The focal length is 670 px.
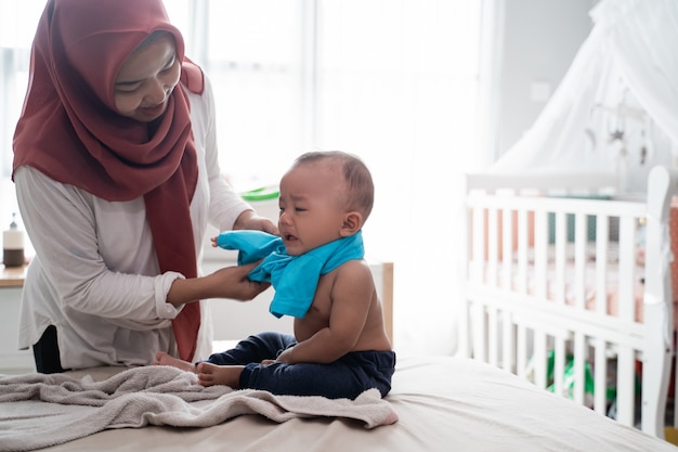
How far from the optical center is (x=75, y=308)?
129cm

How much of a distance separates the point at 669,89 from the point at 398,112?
1.31 metres

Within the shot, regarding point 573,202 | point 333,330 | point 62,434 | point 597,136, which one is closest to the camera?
point 62,434

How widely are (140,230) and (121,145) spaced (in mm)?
177

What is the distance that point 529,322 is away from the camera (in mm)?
2680

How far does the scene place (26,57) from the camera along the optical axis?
290 cm

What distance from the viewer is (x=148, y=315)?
1.26 m

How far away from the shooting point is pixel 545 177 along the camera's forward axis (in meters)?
3.20

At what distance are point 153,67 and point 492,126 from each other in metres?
2.67

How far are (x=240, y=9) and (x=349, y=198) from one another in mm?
2298

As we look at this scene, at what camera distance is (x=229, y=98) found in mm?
3254

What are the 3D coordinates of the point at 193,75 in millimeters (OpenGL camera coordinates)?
(-333, 344, -1531)

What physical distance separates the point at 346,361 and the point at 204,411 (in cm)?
27

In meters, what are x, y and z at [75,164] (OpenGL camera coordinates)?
(-0.50, 0.12, -1.27)

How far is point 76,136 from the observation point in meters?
1.31

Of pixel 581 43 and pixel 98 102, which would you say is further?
pixel 581 43

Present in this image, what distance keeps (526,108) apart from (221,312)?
2.30 meters

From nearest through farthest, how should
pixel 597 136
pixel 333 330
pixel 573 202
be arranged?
pixel 333 330 → pixel 573 202 → pixel 597 136

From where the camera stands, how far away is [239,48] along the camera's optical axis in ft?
10.7

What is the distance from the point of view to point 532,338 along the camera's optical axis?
3695 millimetres

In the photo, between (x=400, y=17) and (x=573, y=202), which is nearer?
(x=573, y=202)

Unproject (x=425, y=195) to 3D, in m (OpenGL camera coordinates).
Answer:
(0.46, 0.16, -3.59)

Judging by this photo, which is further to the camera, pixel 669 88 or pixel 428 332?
pixel 428 332
